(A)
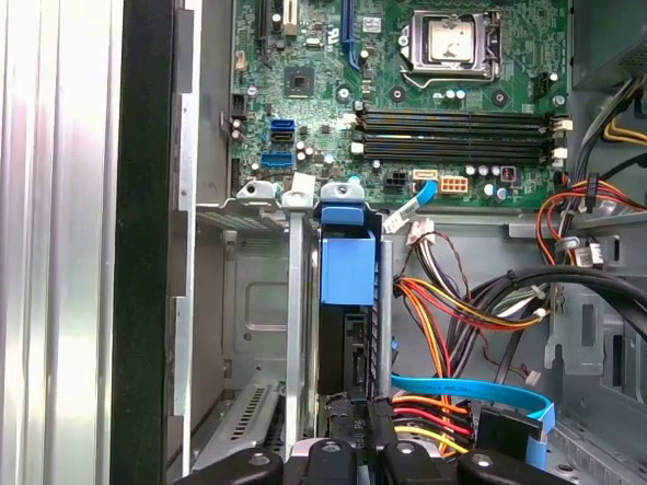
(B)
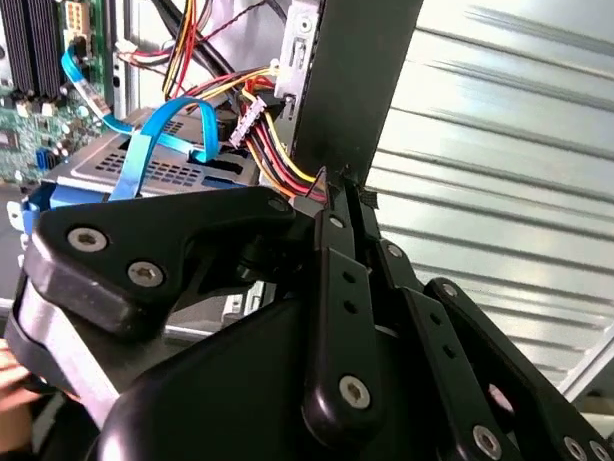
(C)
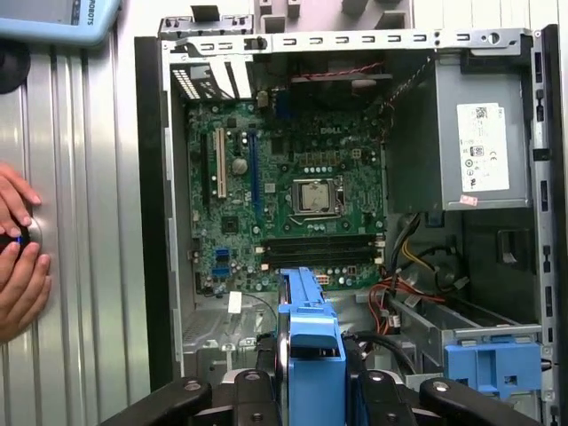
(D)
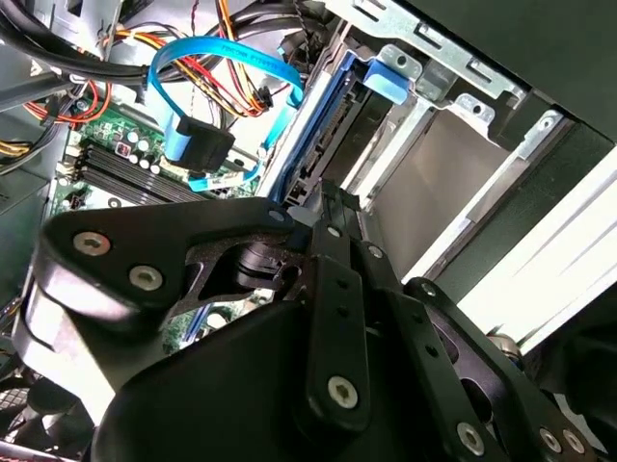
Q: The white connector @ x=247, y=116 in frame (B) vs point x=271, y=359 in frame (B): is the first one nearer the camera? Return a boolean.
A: False
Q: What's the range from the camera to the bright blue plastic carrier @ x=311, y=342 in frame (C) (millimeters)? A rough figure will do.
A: Approx. 130 millimeters
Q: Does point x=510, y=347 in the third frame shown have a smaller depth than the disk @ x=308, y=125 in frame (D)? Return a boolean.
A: False
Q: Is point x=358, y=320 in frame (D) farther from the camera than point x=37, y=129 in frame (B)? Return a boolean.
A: False
